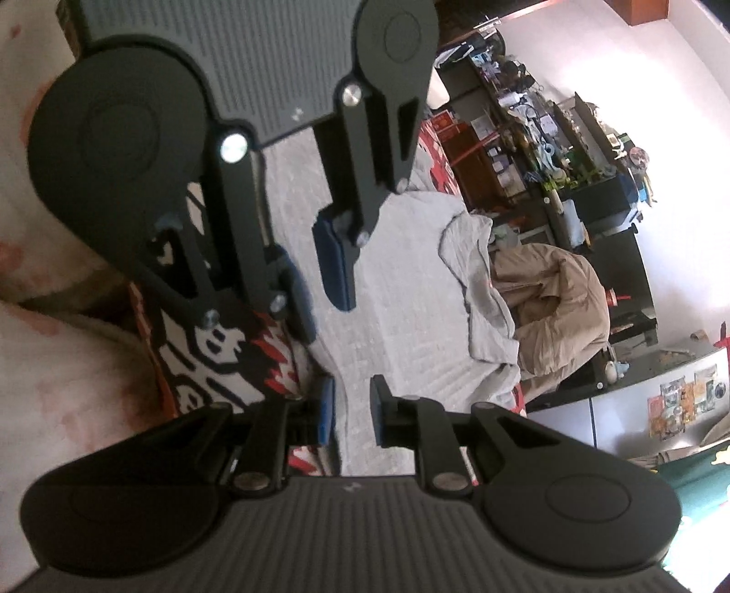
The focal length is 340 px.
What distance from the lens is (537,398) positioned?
1441 millimetres

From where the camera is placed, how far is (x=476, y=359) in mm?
365

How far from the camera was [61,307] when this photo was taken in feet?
0.534

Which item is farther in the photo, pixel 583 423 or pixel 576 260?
pixel 583 423

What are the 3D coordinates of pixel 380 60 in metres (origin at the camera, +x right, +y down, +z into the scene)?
(0.009, -0.073, 0.083)

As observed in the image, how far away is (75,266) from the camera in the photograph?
163 mm

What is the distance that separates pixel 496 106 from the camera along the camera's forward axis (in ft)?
5.537

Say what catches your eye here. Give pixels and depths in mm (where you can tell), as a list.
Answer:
- grey ribbed garment (402, 319): 257 mm
- fluffy pink-white cover (55, 388)
- tan jacket (557, 301): 1015 mm

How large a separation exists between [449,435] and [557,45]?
9.558ft

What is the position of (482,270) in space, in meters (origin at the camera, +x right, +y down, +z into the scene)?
(0.184, -0.042, 0.452)

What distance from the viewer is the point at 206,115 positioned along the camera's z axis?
0.063 m

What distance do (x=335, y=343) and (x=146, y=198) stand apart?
13.7cm

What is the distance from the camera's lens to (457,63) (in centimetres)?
183.8

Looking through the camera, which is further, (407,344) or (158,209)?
(407,344)

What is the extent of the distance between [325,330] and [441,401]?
140 millimetres

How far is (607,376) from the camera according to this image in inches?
48.73

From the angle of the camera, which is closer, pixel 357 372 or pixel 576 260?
pixel 357 372

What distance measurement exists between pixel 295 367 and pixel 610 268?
2106 mm
